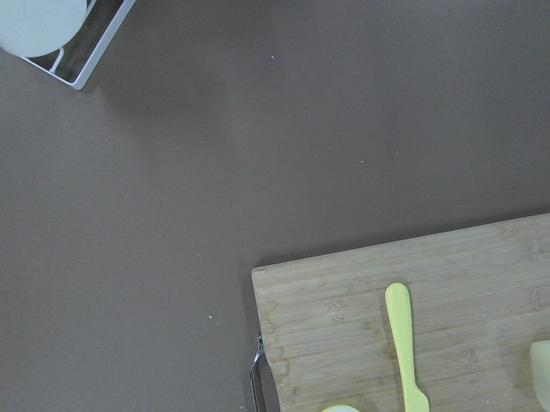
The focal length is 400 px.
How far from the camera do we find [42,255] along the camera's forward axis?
374mm

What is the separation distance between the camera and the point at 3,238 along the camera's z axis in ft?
1.224

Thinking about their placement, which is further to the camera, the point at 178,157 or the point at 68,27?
the point at 178,157

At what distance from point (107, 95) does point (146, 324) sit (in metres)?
0.220

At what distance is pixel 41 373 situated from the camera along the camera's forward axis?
0.370m

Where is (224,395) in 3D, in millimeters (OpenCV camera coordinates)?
(-48, 176, 375)

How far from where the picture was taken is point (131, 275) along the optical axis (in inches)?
14.81

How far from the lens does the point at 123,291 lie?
1.232 ft

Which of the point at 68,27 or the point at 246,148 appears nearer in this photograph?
the point at 68,27

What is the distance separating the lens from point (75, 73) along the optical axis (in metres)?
0.374

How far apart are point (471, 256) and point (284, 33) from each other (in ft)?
0.910

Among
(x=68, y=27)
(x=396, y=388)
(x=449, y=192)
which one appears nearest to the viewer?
(x=68, y=27)

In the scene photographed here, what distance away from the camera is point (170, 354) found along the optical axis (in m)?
0.375

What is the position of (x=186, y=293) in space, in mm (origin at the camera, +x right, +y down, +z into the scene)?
(-84, 80, 377)

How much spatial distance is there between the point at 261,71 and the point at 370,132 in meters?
0.121

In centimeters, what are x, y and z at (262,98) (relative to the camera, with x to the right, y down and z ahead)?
(-1.2, -10.6, 38.5)

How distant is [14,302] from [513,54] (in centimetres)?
53.8

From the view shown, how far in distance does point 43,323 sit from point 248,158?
246 millimetres

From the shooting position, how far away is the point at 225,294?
378mm

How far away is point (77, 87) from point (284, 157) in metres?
0.205

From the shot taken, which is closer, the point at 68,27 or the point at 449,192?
the point at 68,27

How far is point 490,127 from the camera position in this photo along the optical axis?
0.392 m

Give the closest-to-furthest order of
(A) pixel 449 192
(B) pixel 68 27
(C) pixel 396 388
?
(B) pixel 68 27 < (C) pixel 396 388 < (A) pixel 449 192
